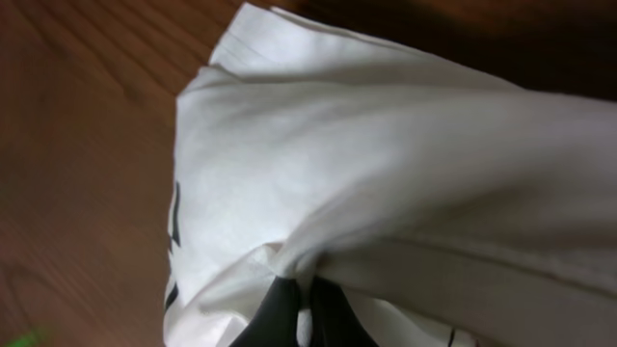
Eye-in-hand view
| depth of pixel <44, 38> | 22 centimeters |
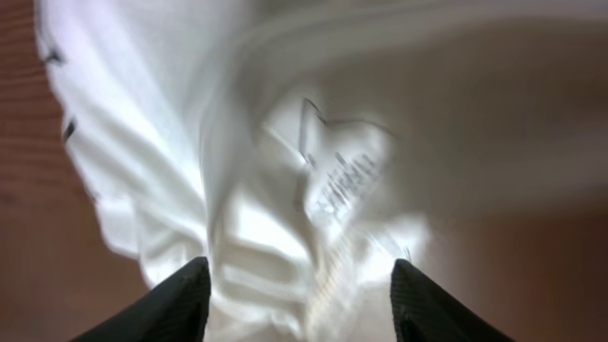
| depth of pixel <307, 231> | 18 centimeters |
